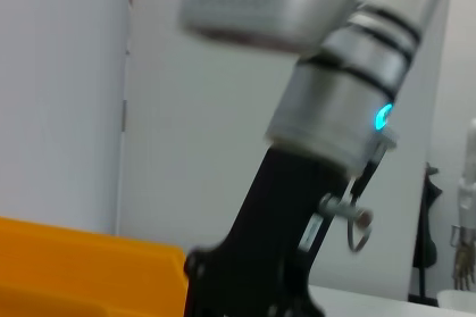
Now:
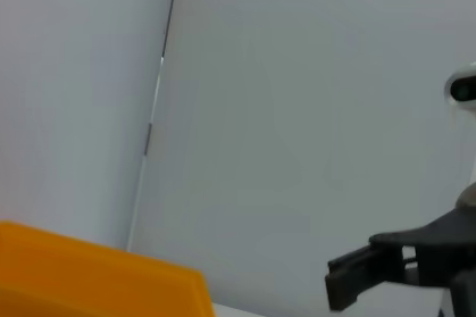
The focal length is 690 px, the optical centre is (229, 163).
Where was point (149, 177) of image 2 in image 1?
[131, 154]
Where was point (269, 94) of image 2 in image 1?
[237, 64]
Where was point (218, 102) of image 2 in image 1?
[189, 76]
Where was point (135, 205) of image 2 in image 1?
[120, 181]
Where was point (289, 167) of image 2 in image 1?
[262, 132]
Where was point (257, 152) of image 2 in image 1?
[231, 121]
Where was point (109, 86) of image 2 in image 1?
[81, 73]
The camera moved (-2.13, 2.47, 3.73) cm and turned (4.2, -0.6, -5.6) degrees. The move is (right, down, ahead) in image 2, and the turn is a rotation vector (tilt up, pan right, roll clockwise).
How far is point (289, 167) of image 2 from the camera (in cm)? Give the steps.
Match in image 1: (262, 132)
Lens distortion: small
Corrected for the turn = (262, 132) rotated by (-4.2, 0.6, 5.6) degrees = (270, 186)
Shift in x = 270 − 289 = -19 px
Pixels from centre = 270 − 229 = 41 px
Depth = (focal length × move right − pixels from centre × move ahead) ÷ shift = (690 × (-2.13) − 41 × 3.73) ÷ (-19) = (-1469.7 − 152.93) ÷ (-19) = -1622.63 ÷ (-19) = 85.4 cm
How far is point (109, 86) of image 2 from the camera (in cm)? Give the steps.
Match in image 1: (81, 73)
Lens distortion: small
Corrected for the turn = (81, 73) rotated by (-4.2, 0.6, 5.6) degrees = (97, 111)
Shift in y = 111 − 86 = 25 px
Pixels from centre = 111 − 163 = -52 px
Depth = (focal length × move down − pixels from centre × move ahead) ÷ shift = (690 × 2.47 − (-52) × 3.73) ÷ 25 = (1704.3 − (-193.96)) ÷ 25 = 1898.26 ÷ 25 = 75.9 cm
